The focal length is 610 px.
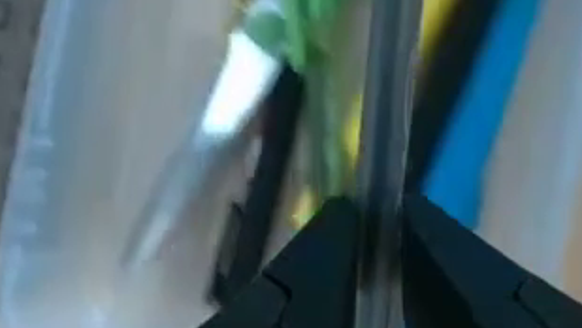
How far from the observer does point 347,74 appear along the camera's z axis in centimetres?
16.0

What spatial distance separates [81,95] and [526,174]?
5.32 inches

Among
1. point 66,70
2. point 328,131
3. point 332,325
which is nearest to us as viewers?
point 332,325

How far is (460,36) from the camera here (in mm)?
150

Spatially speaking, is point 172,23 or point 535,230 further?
point 172,23

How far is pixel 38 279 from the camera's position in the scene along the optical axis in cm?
18.7

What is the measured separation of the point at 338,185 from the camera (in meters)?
0.16

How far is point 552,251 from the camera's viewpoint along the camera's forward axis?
16.4 centimetres

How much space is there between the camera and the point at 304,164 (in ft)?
0.56

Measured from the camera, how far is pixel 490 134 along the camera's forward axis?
0.501 feet

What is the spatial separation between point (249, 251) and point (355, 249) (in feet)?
0.28

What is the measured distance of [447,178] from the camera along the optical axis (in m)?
0.15

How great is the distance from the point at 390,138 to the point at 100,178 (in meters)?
0.13

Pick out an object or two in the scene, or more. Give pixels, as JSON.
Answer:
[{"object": "thin grey pen", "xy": [388, 61]}]

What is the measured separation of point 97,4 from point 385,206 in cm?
13.8

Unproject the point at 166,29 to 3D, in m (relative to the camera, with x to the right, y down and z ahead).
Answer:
(-0.038, -0.042, 0.190)

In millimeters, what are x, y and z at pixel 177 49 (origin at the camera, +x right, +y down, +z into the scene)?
(-35, -35, 189)

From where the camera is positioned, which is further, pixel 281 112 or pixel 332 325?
pixel 281 112
